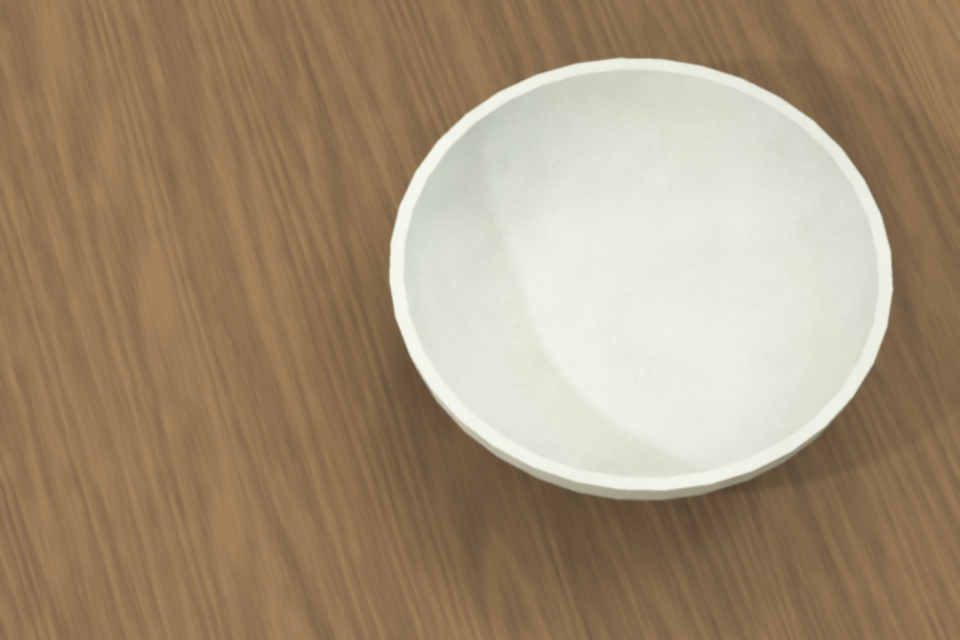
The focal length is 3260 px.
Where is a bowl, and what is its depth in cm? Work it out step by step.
Location: (640, 278)
Edges: (390, 279), (891, 279)
Apparent span = 891 - 390 = 501 px
Real span: about 11.3 cm
Depth = focal length * real span / apparent span = 3260 * 11.3 / 501 = 73.5 cm
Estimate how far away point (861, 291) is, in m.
0.747
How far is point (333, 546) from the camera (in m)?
0.741
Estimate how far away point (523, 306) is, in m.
0.768
